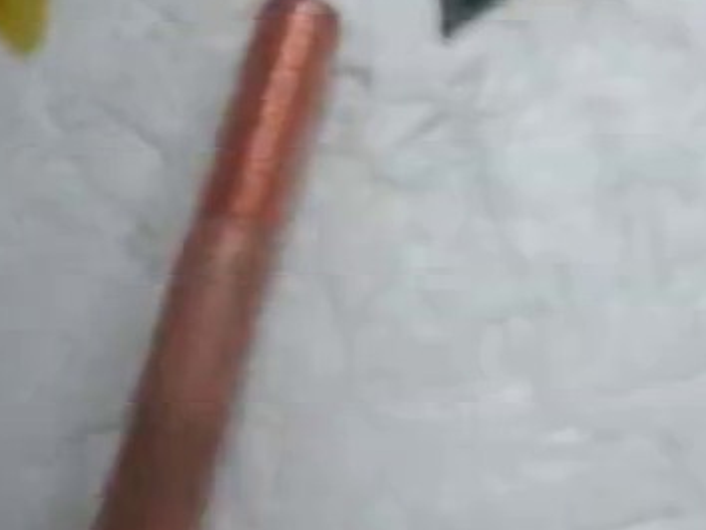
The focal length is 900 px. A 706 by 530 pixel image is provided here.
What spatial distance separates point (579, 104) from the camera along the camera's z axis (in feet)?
0.672

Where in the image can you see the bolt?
(218, 333)

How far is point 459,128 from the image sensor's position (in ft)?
0.698

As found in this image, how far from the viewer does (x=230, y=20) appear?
0.736 ft

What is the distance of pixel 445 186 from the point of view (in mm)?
215

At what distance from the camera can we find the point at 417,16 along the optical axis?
0.214m

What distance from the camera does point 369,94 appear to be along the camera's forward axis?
0.218 m
